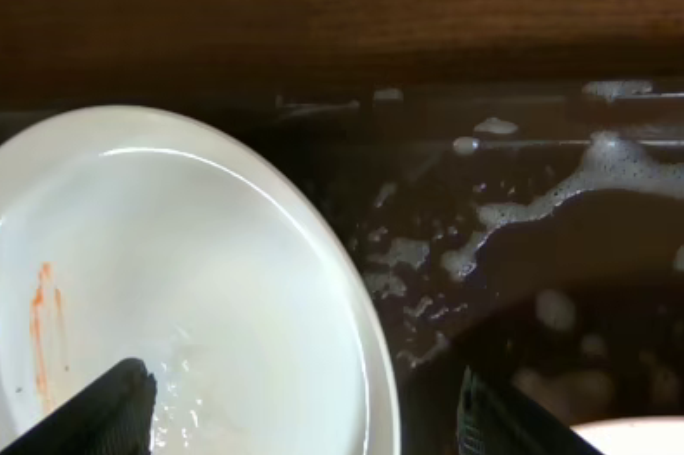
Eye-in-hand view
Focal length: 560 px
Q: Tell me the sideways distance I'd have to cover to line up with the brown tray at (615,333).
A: 83 mm right
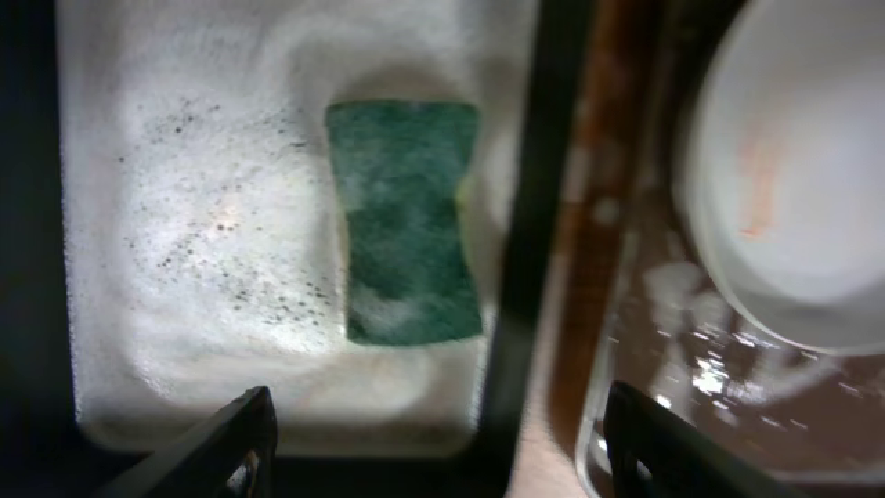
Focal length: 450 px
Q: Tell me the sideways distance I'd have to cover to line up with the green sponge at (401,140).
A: 14 mm left
